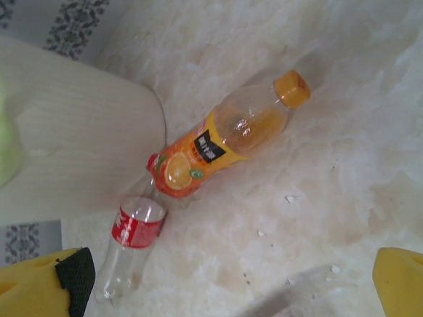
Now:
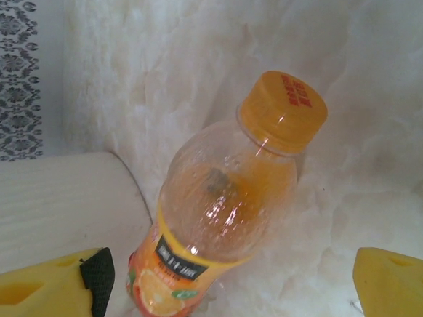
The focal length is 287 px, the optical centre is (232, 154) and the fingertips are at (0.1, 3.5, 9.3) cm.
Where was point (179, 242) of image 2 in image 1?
[218, 134]
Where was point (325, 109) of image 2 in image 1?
[309, 94]
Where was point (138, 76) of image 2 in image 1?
[200, 45]
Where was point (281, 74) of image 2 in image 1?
[297, 74]
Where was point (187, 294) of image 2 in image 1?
[198, 174]
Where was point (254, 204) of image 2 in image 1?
[263, 126]
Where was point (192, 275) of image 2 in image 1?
[212, 158]
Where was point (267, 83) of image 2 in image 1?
[292, 74]
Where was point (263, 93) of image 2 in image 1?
[289, 77]
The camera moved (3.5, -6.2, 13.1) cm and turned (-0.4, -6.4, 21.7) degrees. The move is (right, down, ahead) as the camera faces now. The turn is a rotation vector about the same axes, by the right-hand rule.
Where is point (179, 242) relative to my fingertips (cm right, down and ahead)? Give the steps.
Match in image 1: (218, 134)
Lens distortion: small
Without the rotation = (218, 134) rotated by (0.4, 6.4, -21.7) degrees = (243, 133)
Shift in y = 133 − 242 = -109 px
Pixels from centre = 133 − 154 = -21 px
Depth = (focal length × move down − pixels from centre × move ahead) ÷ shift = (287 × (-6.2) − (-21) × 13.1) ÷ (-109) = (-1779.4 − (-275.1)) ÷ (-109) = -1504.3 ÷ (-109) = 13.8 cm
Right of the camera = (x − centre x) × depth ÷ focal length = (179 − 232) × 13.8 ÷ 287 = -2.5 cm
Down from the camera = (y − centre y) × depth ÷ focal length = (242 − 154) × 13.8 ÷ 287 = 4.2 cm
Offset = (right, down, depth) − fingertips = (-2.5, 4.2, 13.8) − (0.1, 3.5, 9.3) = (-2.6, 0.7, 4.5) cm
Is that point where the fingertips would close? no
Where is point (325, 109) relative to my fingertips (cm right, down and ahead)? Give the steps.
Match in image 1: (309, 94)
Lens distortion: small
Without the rotation = (309, 94) rotated by (0.4, 6.4, -21.7) degrees = (314, 59)
Shift in y = 59 − 109 = -50 px
Pixels from centre = 59 − 154 = -95 px
Depth = (focal length × move down − pixels from centre × move ahead) ÷ shift = (287 × (-6.2) − (-95) × 13.1) ÷ (-50) = (-1779.4 − (-1244.5)) ÷ (-50) = -534.9 ÷ (-50) = 10.7 cm
Right of the camera = (x − centre x) × depth ÷ focal length = (325 − 232) × 10.7 ÷ 287 = 3.5 cm
Down from the camera = (y − centre y) × depth ÷ focal length = (109 − 154) × 10.7 ÷ 287 = -1.7 cm
Offset = (right, down, depth) − fingertips = (3.5, -1.7, 10.7) − (0.1, 3.5, 9.3) = (3.4, -5.2, 1.4) cm
Is that point where the fingertips would close? no
